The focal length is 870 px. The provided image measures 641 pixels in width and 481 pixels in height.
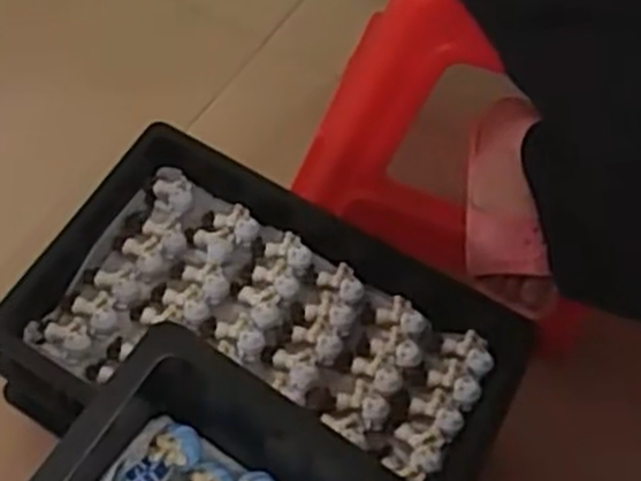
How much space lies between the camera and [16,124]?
4.937 feet

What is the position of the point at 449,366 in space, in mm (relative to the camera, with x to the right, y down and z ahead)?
(120, 121, 915)

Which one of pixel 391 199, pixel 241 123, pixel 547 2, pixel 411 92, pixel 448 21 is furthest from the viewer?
pixel 241 123

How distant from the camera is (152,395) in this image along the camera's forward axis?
537mm

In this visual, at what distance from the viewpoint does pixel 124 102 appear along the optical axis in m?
1.48

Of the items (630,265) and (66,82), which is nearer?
(630,265)

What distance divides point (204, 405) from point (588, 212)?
1.701ft

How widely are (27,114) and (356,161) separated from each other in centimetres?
73.9

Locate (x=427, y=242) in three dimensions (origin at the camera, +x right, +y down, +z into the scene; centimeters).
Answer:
(12.1, -0.1, 108.5)

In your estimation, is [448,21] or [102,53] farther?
[102,53]

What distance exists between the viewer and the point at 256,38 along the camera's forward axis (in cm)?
140.8

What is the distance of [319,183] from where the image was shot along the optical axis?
43.29 inches

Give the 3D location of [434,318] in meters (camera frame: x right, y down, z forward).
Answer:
(0.111, 0.077, 0.946)

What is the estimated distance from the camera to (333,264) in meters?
0.94

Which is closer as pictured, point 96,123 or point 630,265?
point 630,265

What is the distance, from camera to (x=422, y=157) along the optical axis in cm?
143.9

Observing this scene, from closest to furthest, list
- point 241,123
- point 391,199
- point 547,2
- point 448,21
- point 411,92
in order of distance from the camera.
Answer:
point 547,2 < point 448,21 < point 411,92 < point 391,199 < point 241,123

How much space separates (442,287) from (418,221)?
148 millimetres

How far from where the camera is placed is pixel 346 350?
91.2 centimetres

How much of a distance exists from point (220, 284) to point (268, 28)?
0.63 meters

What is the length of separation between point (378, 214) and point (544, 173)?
199mm

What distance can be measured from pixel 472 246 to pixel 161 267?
0.34 metres

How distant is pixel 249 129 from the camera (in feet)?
4.64
